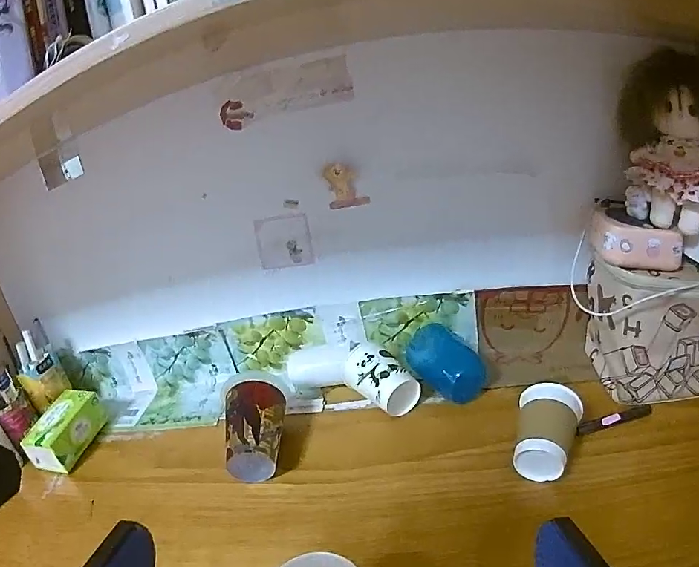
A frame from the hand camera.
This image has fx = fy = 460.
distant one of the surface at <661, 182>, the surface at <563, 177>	The surface at <563, 177>
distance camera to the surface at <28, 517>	0.464 meters
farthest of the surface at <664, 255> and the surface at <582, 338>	The surface at <582, 338>
